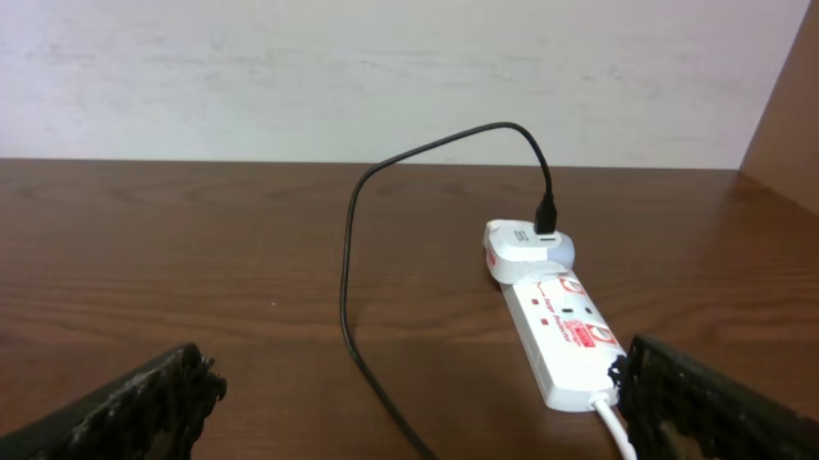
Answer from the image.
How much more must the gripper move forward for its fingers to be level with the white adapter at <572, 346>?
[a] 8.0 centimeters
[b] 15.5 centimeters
[b] 15.5 centimeters
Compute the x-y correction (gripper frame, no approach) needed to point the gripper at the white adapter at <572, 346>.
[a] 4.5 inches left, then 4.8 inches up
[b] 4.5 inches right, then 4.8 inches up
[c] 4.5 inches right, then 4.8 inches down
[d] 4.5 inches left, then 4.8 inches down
[c] 4.5 inches right, then 4.8 inches down
